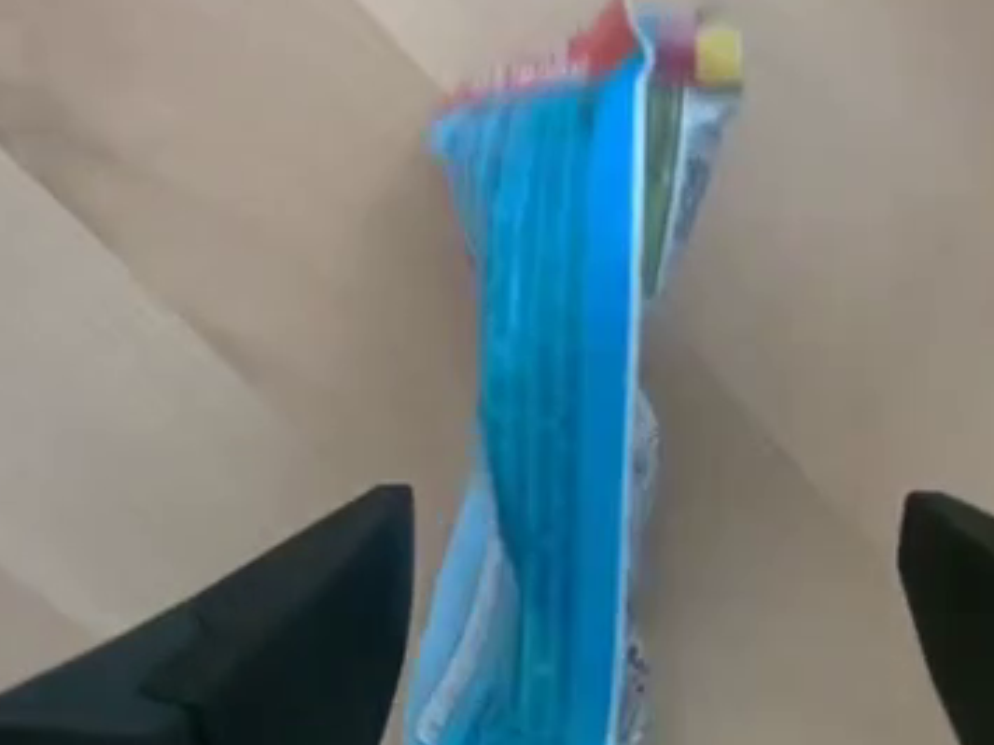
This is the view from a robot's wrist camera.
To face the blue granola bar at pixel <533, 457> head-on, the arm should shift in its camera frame up.
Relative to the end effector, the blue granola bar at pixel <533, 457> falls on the left.
